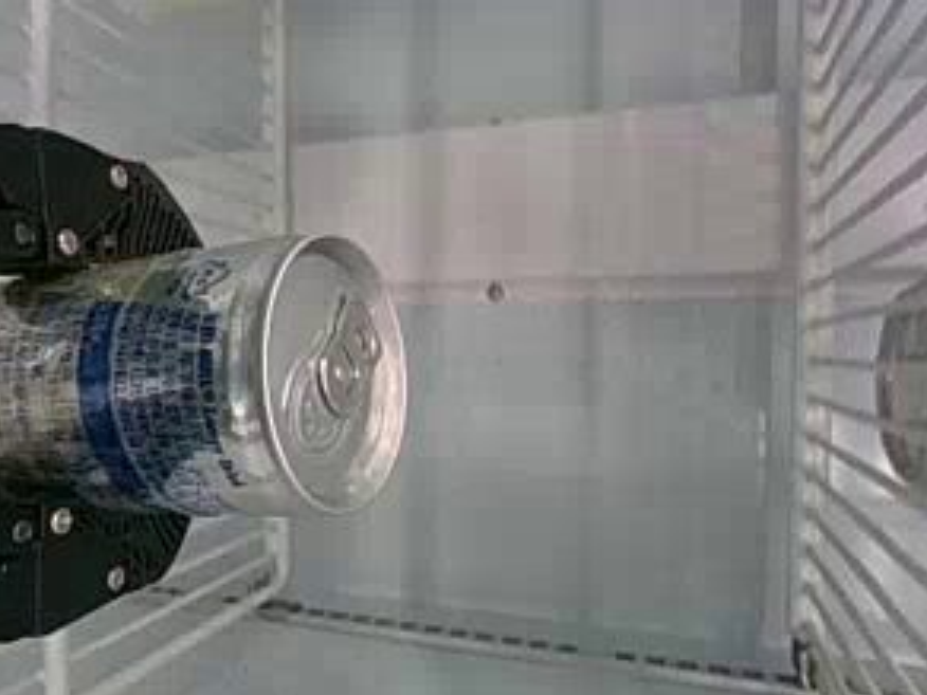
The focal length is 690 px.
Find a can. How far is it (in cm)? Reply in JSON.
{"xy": [176, 382], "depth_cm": 11.5}
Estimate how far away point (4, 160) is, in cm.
11.8
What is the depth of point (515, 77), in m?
0.38
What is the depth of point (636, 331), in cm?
36.4
